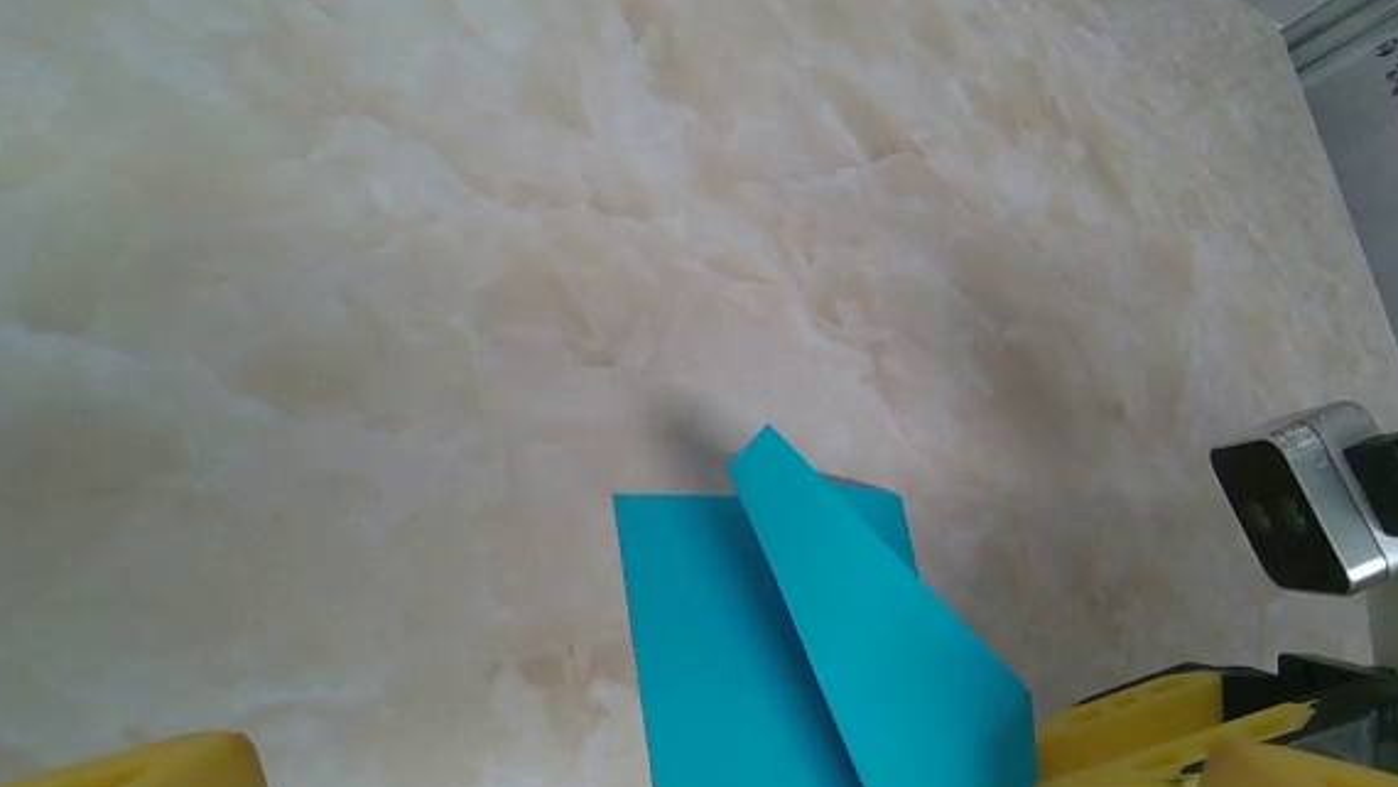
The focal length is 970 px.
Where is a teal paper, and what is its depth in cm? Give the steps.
Position in the image: (930, 717)
Edges: (848, 750), (1014, 676)
Size in the image = √((1014 - 848)² + (750 - 676)²) = 182 px
Physical size ≈ 4.5 cm
Depth = focal length · physical size / size in the image = 970 · 4.5 / 182 = 24.0 cm
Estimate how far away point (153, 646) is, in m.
0.160
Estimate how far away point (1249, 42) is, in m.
0.654
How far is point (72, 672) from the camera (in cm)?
15.2
